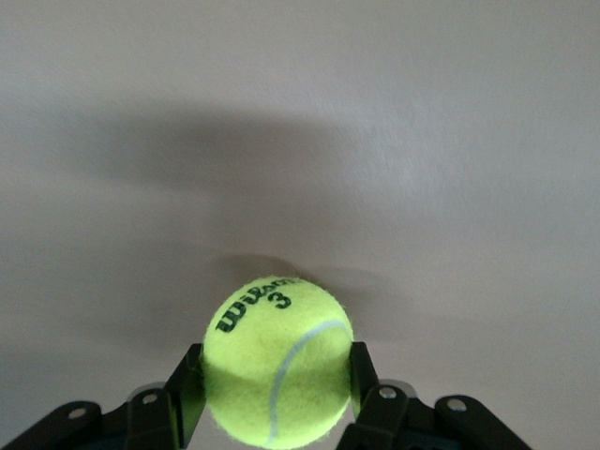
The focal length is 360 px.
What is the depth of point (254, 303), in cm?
13.4
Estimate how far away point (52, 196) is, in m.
0.17
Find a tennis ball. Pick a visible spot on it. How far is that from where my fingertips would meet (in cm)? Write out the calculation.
Where the fingertips would meet: at (278, 358), depth ≈ 16.4 cm
Tennis ball: at (277, 341), depth ≈ 12.4 cm
Ahead = object depth - fingertip depth = 12.4 - 16.4 = -4.0 cm
Right of the fingertips ≈ 0.2 cm
Down from the fingertips ≈ -2.0 cm
Total distance = sqrt(ahead^2 + right^2 + down^2) = sqrt((-4.0)^2 + 0.2^2 + (-2.0)^2) = 4.5 cm
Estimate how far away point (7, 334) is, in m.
0.18
